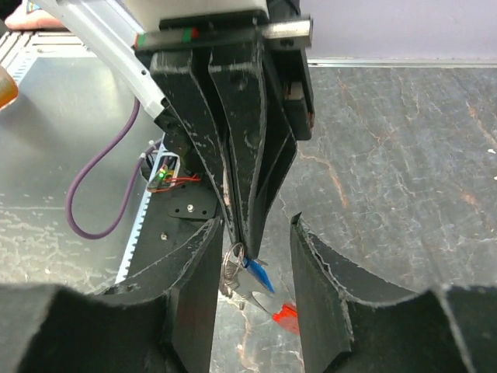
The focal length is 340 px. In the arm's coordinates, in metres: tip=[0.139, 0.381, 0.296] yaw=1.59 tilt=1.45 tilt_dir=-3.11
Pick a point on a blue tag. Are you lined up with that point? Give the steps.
Blue tag: at (250, 264)
Going straight down, the gripper lands at: (273, 331)
Offset right in the image ≈ -0.008 m
Offset up in the image ≈ 0.006 m
Image right, in the arm's axes = (cos(yaw), sin(yaw)) = (cos(1.59), sin(1.59)) = (-0.019, 1.000)
Image up, in the arm's axes = (-sin(yaw), cos(yaw)) = (-1.000, -0.019)
Move = offset right * image right + offset up * image up = -0.008 * (-0.019, 1.000) + 0.006 * (-1.000, -0.019) = (-0.006, -0.008) m
Target = tip + move = (0.139, 0.381) + (-0.006, -0.008) = (0.133, 0.373) m
Length of the move = sqrt((-0.006)^2 + (-0.008)^2) = 0.010 m
Lined up (within 0.02 m)? 0.010 < 0.02, so yes
